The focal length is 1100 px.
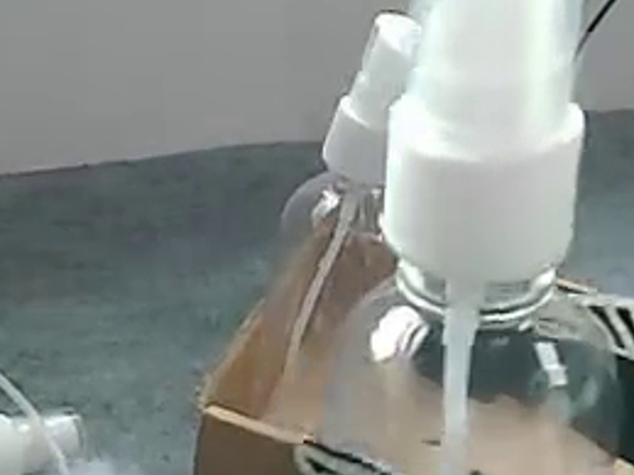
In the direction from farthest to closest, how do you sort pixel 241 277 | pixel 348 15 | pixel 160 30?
pixel 348 15 > pixel 160 30 > pixel 241 277

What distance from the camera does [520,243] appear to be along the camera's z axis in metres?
0.138

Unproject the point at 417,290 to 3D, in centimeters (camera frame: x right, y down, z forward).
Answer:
(1.3, 0.7, 14.7)

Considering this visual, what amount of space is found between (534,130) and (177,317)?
0.311 m

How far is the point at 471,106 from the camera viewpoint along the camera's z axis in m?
0.129

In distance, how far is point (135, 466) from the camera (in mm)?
342

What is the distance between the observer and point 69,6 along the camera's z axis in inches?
19.66

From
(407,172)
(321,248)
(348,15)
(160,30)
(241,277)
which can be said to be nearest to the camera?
(407,172)

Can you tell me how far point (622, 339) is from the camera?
0.165 m

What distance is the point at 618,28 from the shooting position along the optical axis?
2.394 feet

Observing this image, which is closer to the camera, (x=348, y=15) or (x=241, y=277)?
(x=241, y=277)

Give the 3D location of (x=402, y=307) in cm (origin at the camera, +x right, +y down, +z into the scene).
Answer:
(1.1, 0.9, 15.0)

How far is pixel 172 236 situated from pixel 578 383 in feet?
1.160

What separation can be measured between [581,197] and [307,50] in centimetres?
16.4

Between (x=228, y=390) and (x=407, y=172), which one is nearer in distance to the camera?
(x=407, y=172)

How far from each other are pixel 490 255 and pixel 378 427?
2.8cm

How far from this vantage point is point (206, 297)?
0.447 metres

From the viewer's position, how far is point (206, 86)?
1.856ft

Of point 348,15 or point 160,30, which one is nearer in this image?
point 160,30

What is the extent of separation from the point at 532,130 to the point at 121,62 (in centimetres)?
42.1

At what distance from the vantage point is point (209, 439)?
30.9 centimetres

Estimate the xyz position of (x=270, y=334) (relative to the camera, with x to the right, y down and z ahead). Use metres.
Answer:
(-0.015, 0.031, 0.356)
